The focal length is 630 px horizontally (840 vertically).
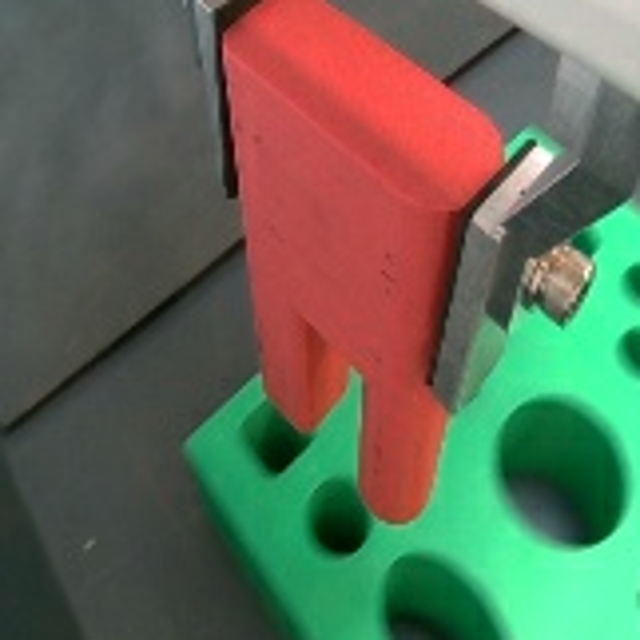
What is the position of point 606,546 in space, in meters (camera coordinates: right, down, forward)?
(0.109, 0.065, 0.234)

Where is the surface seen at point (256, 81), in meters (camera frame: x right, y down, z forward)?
(-0.013, -0.036, 0.130)

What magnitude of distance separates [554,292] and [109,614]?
0.238 metres

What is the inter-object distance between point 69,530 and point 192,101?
191mm

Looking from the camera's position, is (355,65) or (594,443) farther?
(594,443)

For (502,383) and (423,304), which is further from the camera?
(502,383)

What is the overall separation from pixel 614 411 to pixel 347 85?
0.192m

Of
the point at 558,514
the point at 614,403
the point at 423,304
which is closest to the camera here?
the point at 423,304

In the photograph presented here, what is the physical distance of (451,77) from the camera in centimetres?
47.7

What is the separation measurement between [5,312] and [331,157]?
25.9 centimetres

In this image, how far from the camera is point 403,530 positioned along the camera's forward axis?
0.239 meters

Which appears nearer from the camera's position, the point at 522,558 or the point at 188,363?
the point at 522,558

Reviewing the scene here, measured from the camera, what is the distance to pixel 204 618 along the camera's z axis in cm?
27.3

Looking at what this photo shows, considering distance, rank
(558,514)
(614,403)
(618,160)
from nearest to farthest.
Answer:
1. (618,160)
2. (614,403)
3. (558,514)

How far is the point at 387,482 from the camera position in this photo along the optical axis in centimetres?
17.0

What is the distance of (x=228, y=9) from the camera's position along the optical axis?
0.136 metres

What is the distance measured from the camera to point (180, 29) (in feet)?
1.181

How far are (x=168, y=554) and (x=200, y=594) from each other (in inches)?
0.89

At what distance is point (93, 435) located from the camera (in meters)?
0.323

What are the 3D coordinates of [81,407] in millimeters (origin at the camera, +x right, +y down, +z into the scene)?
(-129, 36, 332)

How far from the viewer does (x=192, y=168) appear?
1.201 ft

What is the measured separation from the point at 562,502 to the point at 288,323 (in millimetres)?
185

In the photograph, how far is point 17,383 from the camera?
32.2 centimetres
